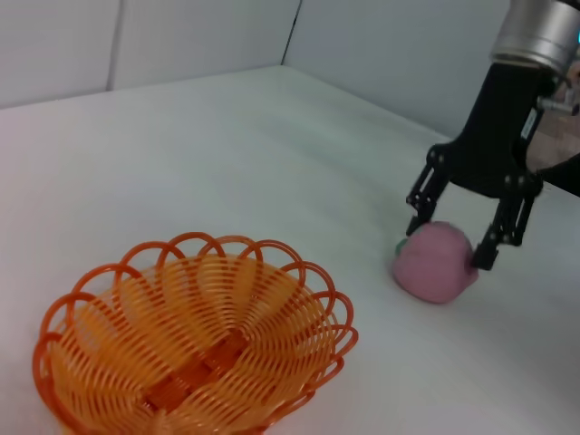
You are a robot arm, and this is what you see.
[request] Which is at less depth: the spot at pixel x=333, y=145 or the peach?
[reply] The peach
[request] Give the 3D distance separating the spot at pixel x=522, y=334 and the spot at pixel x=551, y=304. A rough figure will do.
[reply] ~0.07 m
